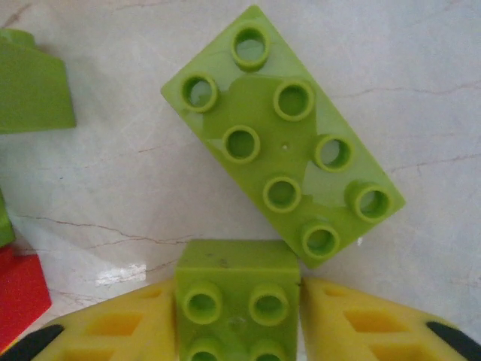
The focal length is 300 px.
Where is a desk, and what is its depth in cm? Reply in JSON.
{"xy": [90, 195], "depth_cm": 9.1}
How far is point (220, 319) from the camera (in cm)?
7.6
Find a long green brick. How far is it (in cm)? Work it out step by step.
Position in the image: (282, 165)
Edges: (206, 46), (355, 239)
Apparent size = √((355 − 206)² + (239 − 46)²) = 244 px
True size ≈ 6.1 cm
Depth = focal length × true size ÷ apparent size = 300 × 6.1 ÷ 244 = 7.5 cm
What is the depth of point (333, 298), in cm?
7.4
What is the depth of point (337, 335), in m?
0.060
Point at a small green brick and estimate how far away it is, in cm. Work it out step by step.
Position in the image: (238, 274)
Edges: (175, 300), (299, 300)
Apparent size = 299 − 175 = 124 px
True size ≈ 3.2 cm
Depth = focal length × true size ÷ apparent size = 300 × 3.2 ÷ 124 = 7.7 cm
